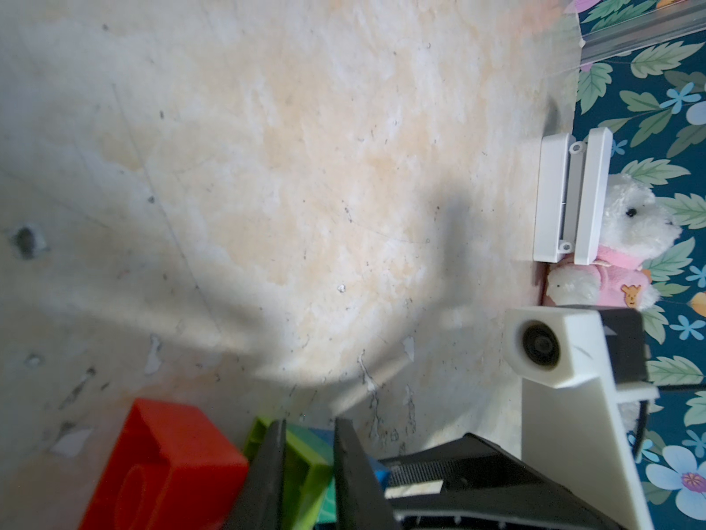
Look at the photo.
The lime brick near [308, 464] sits 83 mm from the camera.
